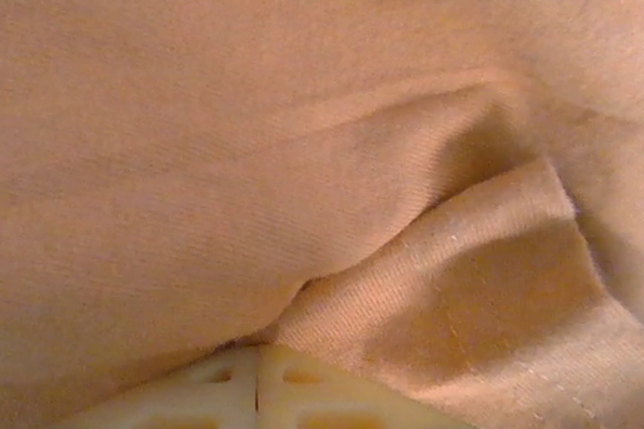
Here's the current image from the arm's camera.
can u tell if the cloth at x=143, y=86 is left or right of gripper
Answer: I'm going with left.
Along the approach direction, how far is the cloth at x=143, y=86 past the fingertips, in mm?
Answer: About 5 mm.
